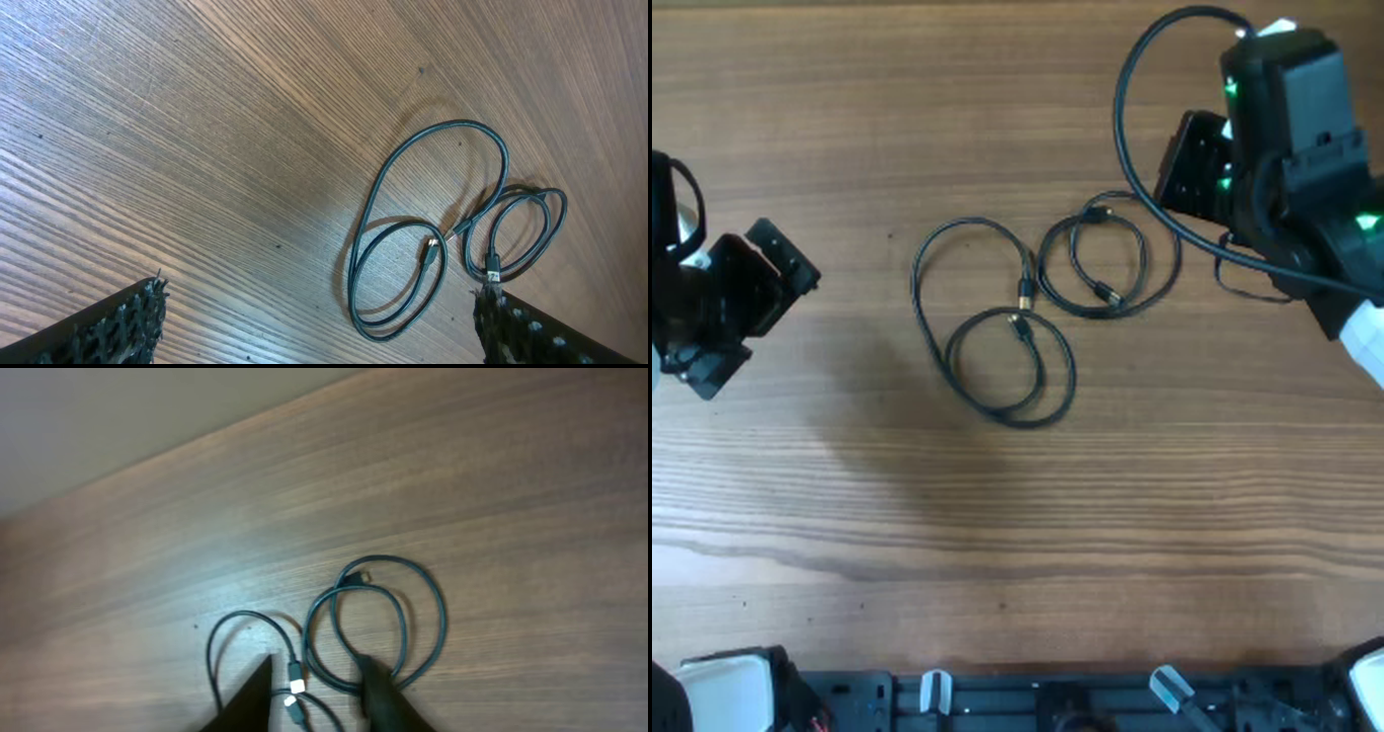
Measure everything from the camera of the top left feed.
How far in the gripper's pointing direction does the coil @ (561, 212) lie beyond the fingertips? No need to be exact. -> 11 in
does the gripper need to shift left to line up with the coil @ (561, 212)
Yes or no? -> no
